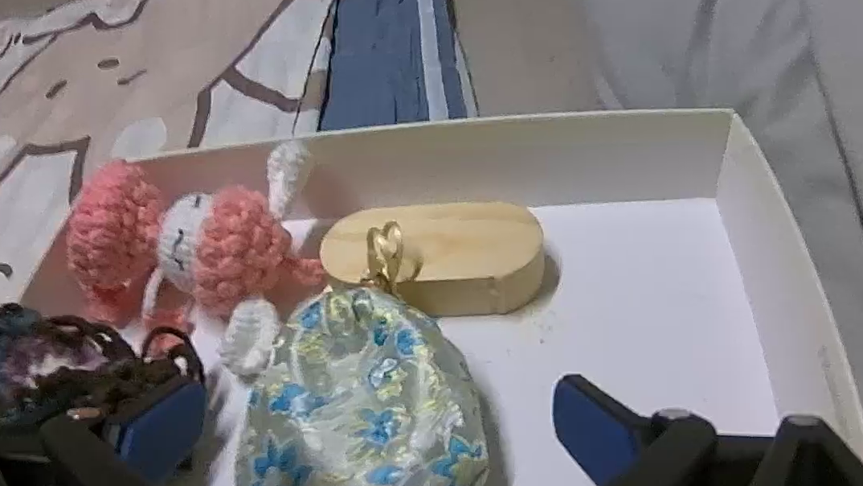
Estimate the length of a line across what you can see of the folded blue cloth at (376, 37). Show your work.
True span ≈ 8.9 cm
Edges: (330, 42), (456, 29)
Apparent span = √((456 − 330)² + (42 − 29)²) = 127 px
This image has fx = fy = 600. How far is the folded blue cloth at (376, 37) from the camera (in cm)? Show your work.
Depth = focal length × true span / apparent span = 600 × 8.9 / 127 = 42.0 cm
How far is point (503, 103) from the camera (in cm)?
35.8
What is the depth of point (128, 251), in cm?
24.6
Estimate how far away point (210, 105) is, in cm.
38.3
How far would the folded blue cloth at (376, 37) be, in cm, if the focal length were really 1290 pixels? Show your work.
Depth = focal length × true span / apparent span = 1290 × 8.9 / 127 = 90.4 cm
